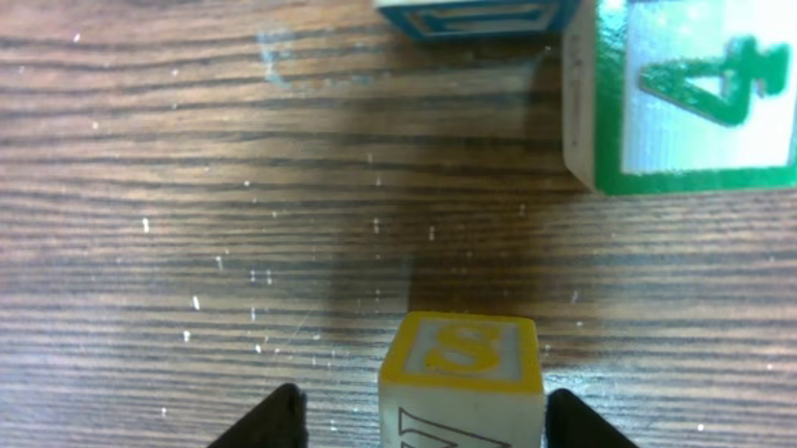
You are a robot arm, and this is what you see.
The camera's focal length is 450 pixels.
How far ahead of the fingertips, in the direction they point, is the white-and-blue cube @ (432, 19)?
0.007 metres
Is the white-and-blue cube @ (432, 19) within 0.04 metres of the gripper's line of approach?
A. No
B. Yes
A.
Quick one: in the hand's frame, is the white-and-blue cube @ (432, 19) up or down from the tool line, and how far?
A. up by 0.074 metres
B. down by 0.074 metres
A.
